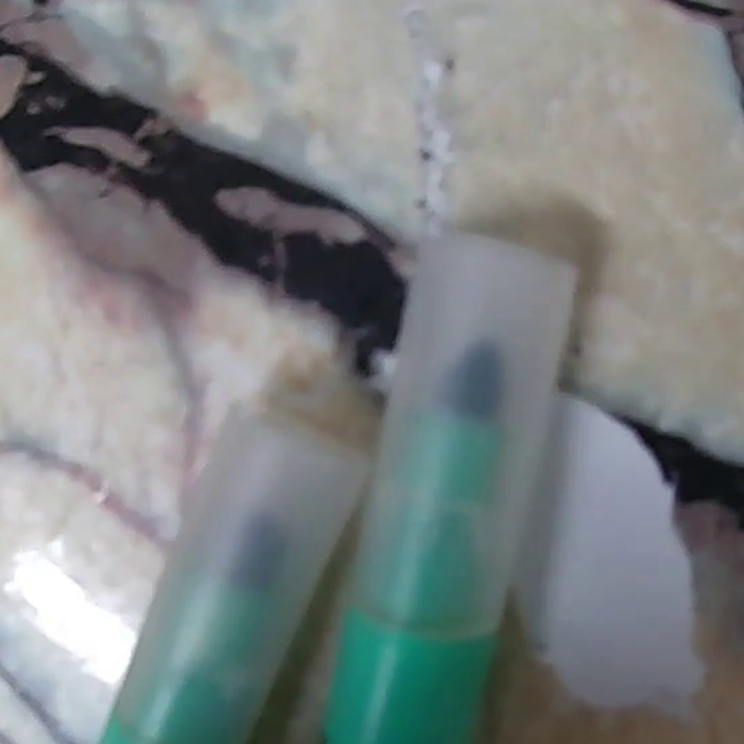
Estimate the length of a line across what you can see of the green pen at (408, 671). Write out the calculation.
True span ≈ 1.4 cm
Edges: (339, 657), (483, 686)
Span in pixels = sqrt((483 - 339)^2 + (686 - 657)^2) = 147 px
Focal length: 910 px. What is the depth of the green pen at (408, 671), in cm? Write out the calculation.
Depth = focal length * true span / span in pixels = 910 * 1.4 / 147 = 8.7 cm
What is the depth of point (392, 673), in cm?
8.4
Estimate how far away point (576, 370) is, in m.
0.09
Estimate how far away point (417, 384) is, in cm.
8.9
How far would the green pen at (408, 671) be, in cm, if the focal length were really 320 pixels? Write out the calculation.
Depth = focal length * true span / span in pixels = 320 * 1.4 / 147 = 3.0 cm
